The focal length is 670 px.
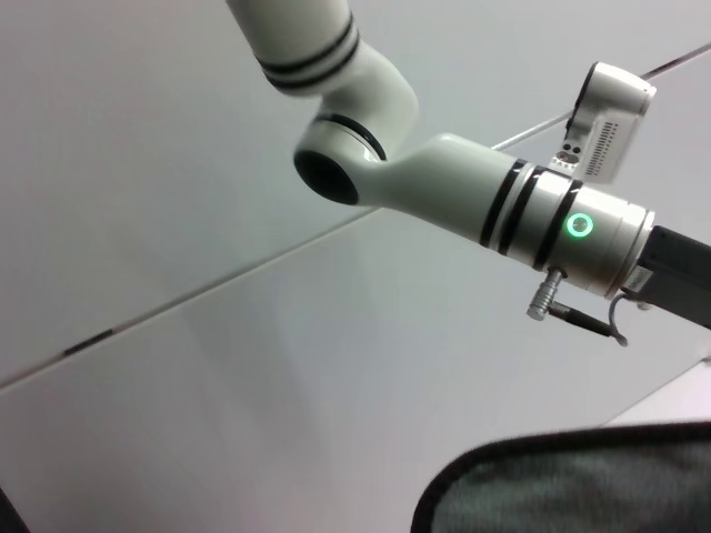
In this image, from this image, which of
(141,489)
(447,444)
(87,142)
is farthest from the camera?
(447,444)

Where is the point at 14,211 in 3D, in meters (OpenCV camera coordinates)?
(-0.254, -0.042, 0.495)

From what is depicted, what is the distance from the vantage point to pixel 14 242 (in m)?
0.501

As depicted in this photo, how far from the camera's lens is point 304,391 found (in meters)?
0.637

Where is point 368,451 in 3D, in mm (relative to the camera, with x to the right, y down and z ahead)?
(5, 187, 689)

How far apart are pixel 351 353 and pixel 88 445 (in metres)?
0.242

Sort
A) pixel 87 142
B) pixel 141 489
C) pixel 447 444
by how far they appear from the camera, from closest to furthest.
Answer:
1. pixel 87 142
2. pixel 141 489
3. pixel 447 444

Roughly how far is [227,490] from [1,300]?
0.263 metres

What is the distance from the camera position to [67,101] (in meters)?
0.491

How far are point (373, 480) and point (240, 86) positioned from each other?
415mm

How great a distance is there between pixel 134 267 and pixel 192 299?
0.055 meters

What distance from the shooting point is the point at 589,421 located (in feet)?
2.678

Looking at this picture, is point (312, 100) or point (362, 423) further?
point (362, 423)

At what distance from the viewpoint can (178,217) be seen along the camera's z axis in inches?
21.48

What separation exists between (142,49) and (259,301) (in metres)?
0.224

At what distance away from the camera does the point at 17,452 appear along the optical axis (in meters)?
0.541

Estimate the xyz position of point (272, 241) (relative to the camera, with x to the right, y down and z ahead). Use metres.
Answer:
(-0.079, -0.024, 0.585)

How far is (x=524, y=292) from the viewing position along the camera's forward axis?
719 mm

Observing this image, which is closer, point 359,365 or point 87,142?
point 87,142

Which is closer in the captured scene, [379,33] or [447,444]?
[379,33]

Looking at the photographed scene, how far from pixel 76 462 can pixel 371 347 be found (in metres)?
0.276

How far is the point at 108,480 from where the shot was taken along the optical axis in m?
0.579

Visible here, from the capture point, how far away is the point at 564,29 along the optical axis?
66.2cm
